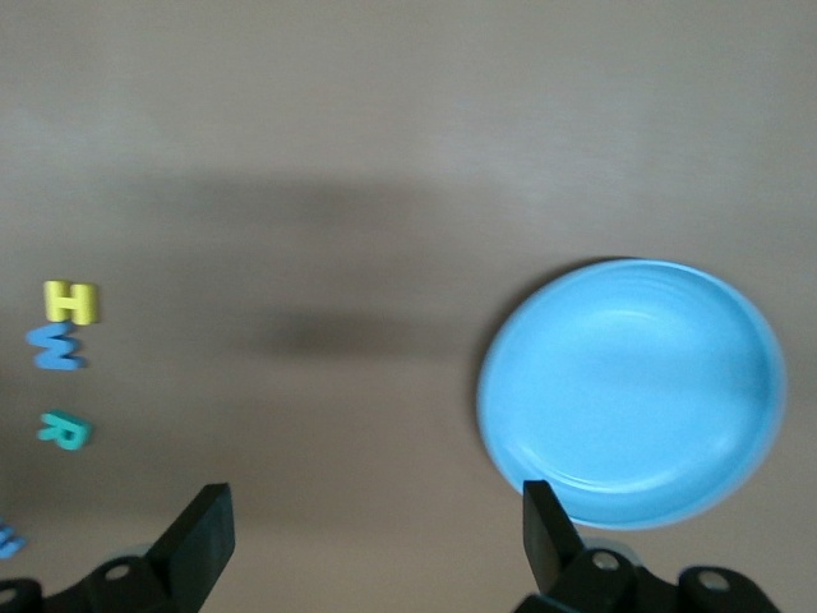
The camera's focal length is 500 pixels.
How far must the end effector move forward until its tips are level with the blue plate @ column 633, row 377 in inches? Answer in JSON. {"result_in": 7.3}
Quick one: lateral offset from the jaws to the blue plate in inches? Answer in JSON. Count right as positive. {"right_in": 6.7}
